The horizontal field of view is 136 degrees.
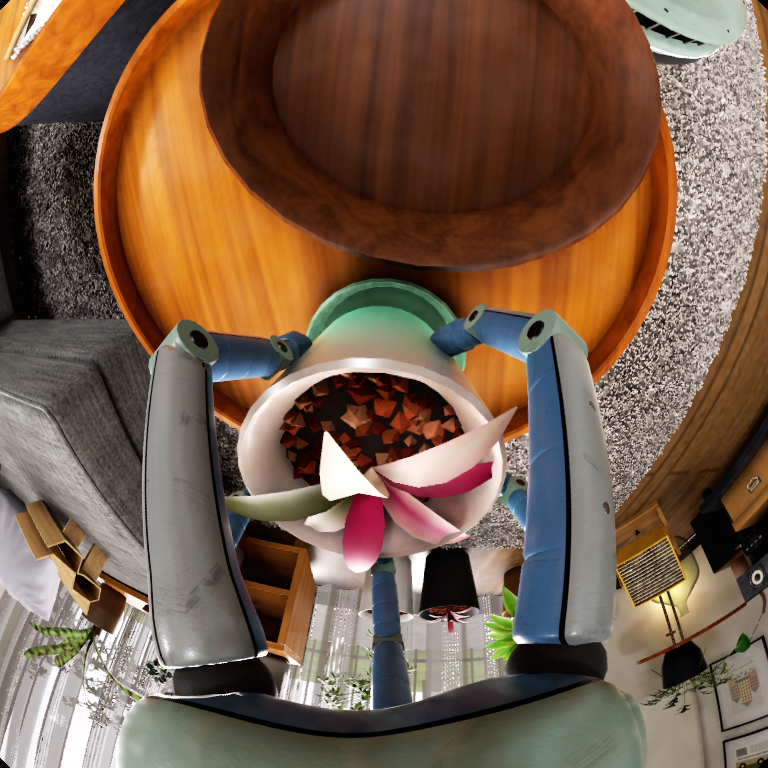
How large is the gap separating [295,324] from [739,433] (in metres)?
1.455

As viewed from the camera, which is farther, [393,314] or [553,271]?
[553,271]

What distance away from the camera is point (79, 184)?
1.258 feet

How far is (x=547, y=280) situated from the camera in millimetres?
208

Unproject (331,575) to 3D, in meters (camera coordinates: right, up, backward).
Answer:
(-0.223, -0.813, -1.196)

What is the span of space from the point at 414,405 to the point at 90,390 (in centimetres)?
40.9

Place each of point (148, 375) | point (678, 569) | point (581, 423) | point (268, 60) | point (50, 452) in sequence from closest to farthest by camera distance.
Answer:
point (581, 423) < point (268, 60) < point (50, 452) < point (148, 375) < point (678, 569)

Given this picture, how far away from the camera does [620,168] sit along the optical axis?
124 mm

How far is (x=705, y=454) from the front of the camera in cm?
71.3

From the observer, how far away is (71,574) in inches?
12.97

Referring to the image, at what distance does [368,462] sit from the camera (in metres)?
0.152

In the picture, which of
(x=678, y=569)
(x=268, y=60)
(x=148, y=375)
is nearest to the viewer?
(x=268, y=60)

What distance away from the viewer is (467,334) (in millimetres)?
124

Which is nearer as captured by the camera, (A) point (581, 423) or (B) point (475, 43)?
(A) point (581, 423)

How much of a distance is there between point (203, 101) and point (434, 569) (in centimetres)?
116.1

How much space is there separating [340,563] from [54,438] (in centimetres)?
110.2

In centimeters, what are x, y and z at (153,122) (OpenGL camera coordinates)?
(-18.1, 20.5, -14.7)

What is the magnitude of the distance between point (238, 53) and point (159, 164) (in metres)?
0.112

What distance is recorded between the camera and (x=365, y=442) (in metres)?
0.149

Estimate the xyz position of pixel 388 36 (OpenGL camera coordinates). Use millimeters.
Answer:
(3, 216, -117)

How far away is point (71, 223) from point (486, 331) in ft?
3.041

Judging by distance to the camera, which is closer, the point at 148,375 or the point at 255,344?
the point at 255,344

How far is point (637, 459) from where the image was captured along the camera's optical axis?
2.318 feet
